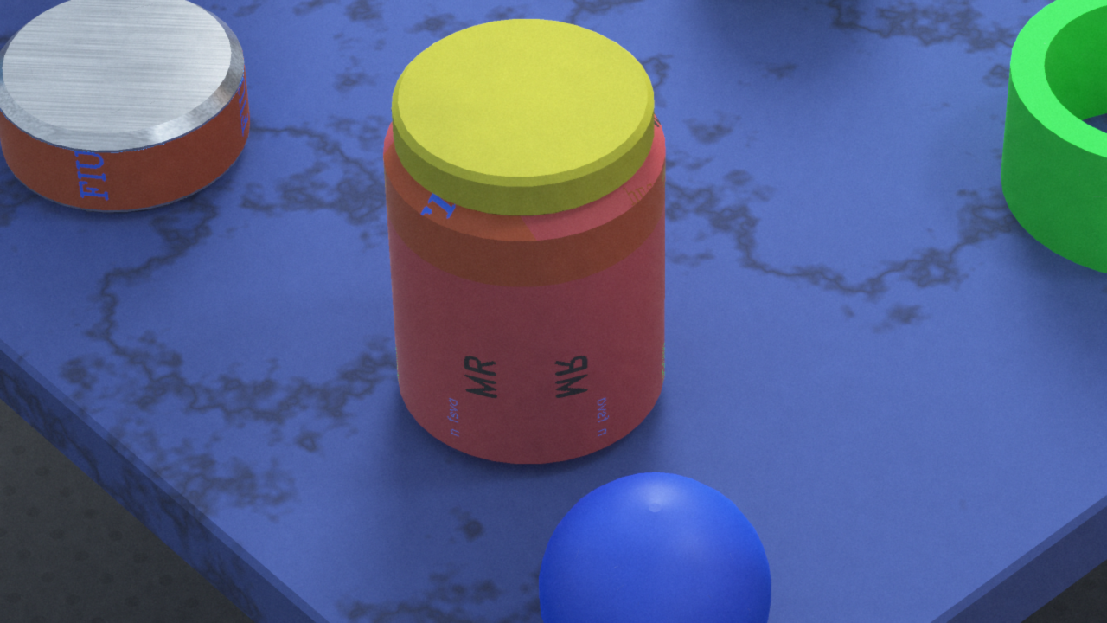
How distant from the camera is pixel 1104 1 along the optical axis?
1.199 metres

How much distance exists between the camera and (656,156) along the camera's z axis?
3.493 ft

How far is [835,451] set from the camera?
111.3 cm

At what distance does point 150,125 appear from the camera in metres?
1.181

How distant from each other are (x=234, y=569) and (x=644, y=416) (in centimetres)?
13.6

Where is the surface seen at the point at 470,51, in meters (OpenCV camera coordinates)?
(-0.025, -0.078, 1.074)

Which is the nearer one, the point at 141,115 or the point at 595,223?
the point at 595,223

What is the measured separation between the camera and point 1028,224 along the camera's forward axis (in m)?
1.184

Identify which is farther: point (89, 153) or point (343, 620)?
point (89, 153)

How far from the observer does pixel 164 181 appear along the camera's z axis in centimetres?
119.2

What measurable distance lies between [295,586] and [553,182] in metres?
0.149

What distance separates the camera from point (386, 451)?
1.117 metres

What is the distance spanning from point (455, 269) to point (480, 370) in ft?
0.129

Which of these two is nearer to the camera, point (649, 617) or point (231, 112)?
point (649, 617)

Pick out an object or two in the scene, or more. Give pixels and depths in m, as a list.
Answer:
- jar (527,240): 1.041 m

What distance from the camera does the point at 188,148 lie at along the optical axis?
1189mm

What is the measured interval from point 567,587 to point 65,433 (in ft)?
0.719

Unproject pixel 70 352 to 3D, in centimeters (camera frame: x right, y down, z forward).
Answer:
(-15.5, 1.3, 115.2)
